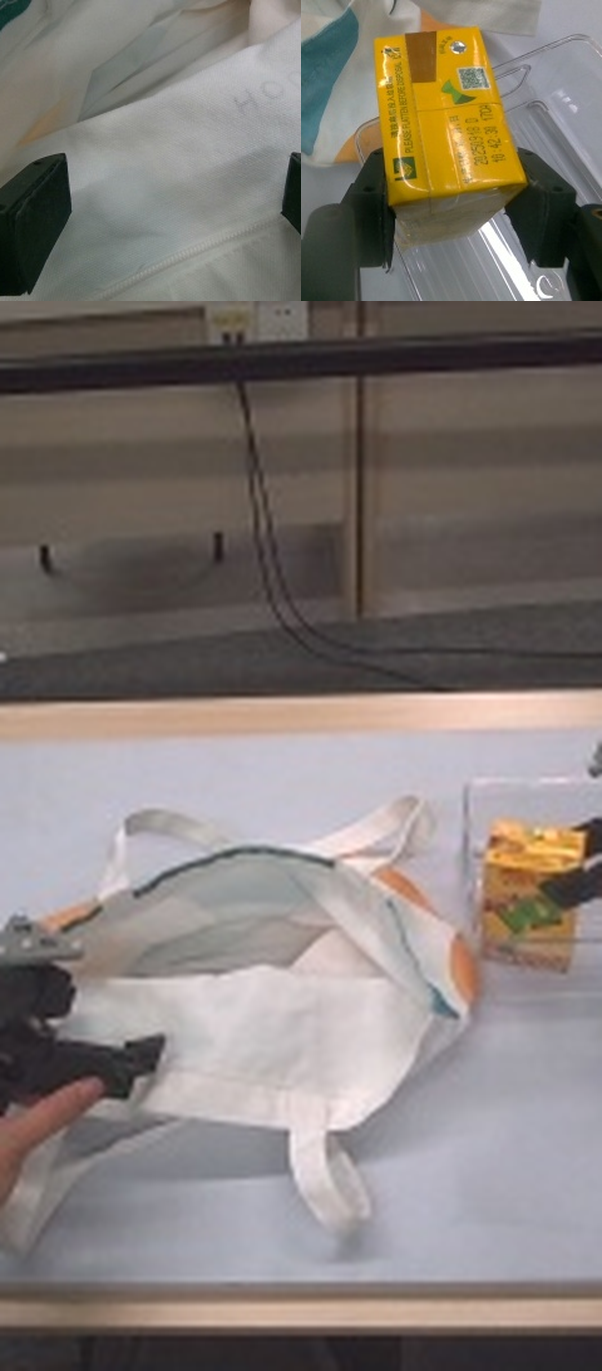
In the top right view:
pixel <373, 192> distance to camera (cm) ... 7.1
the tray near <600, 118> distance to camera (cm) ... 24.8
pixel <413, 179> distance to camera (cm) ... 7.7
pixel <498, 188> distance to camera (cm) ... 8.1
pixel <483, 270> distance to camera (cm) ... 19.8
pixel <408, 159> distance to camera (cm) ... 7.9
